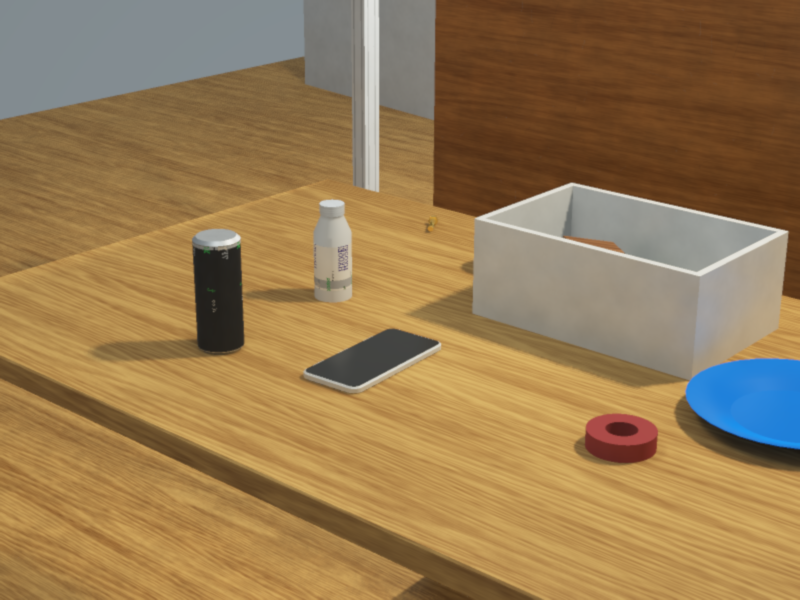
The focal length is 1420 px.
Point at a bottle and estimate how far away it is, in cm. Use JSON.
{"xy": [332, 254], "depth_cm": 172.3}
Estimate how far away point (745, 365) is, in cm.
152.2
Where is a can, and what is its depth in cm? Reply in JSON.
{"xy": [218, 291], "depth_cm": 155.9}
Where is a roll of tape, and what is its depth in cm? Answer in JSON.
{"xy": [621, 438], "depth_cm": 135.6}
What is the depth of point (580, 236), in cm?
181.3
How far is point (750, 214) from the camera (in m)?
2.085
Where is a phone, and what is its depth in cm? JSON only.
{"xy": [372, 361], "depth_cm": 155.4}
